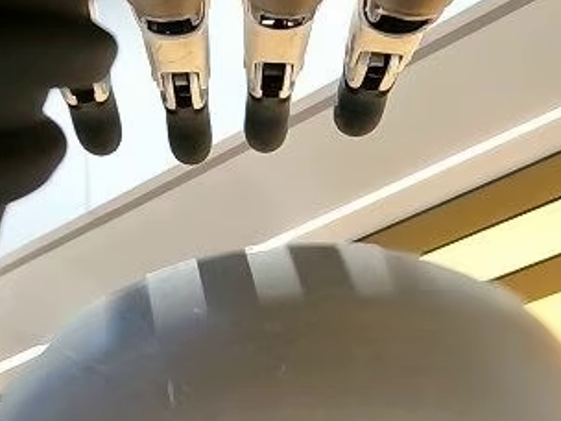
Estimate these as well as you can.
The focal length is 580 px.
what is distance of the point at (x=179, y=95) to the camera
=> 7.4 inches from the camera.
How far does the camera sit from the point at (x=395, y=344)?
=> Estimated at 7.3 inches.
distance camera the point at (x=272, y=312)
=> 7.1 inches from the camera.
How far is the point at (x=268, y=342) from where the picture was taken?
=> 7.0 inches or so.
